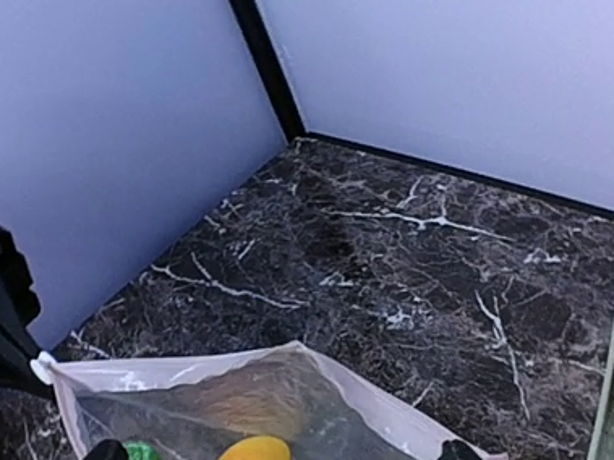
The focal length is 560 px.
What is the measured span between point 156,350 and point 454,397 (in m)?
0.380

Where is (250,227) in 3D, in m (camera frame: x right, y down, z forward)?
(-0.084, -0.004, 0.823)

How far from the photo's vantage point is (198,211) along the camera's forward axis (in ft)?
3.045

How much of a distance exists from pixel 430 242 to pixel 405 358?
172 millimetres

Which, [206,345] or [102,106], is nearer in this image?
[206,345]

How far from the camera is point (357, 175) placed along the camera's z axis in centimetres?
83.3

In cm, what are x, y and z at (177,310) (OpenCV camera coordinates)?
(-17.5, 11.0, 73.8)

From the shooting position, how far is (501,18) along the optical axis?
1.903ft

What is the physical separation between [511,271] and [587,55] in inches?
10.07

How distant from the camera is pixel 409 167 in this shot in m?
0.811

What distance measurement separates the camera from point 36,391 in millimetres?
268

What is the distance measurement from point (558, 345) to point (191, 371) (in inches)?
16.29

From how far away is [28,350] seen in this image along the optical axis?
0.867 ft

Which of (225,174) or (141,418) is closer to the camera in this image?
(141,418)

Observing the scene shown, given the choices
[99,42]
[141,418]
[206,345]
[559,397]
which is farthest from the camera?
[99,42]

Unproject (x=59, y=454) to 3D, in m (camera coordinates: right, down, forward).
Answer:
(-0.300, 0.281, 0.601)

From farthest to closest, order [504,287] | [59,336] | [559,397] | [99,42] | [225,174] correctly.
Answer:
[225,174] > [59,336] > [99,42] > [504,287] > [559,397]

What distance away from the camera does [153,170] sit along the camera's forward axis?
84.4 cm

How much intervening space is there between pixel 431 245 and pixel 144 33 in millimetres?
515

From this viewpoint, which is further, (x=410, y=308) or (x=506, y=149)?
(x=506, y=149)

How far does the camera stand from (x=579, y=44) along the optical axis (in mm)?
530

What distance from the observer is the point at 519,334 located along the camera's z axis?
54.5cm

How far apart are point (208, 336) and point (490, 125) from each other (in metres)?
0.454
